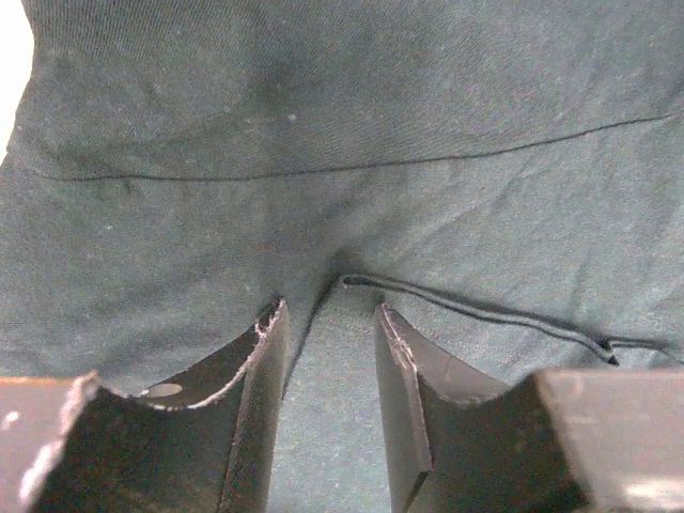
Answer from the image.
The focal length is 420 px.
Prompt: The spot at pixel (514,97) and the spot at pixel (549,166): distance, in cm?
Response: 2.8 centimetres

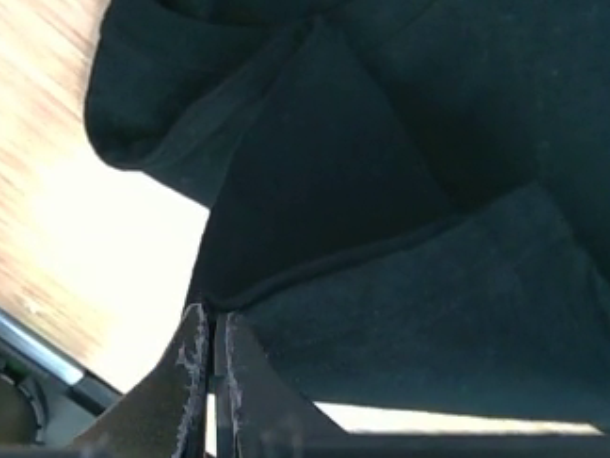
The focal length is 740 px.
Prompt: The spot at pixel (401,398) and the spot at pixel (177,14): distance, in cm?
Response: 18.0 centimetres

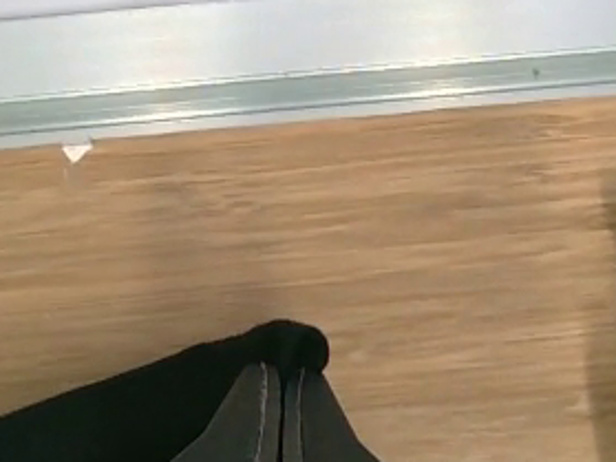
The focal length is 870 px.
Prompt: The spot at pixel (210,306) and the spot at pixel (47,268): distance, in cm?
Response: 3.6 centimetres

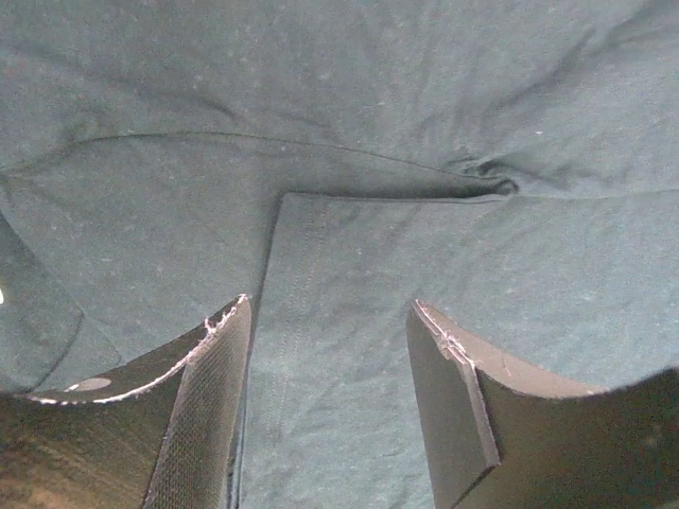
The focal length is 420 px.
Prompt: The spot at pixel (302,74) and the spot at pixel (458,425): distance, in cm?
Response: 15.2 centimetres

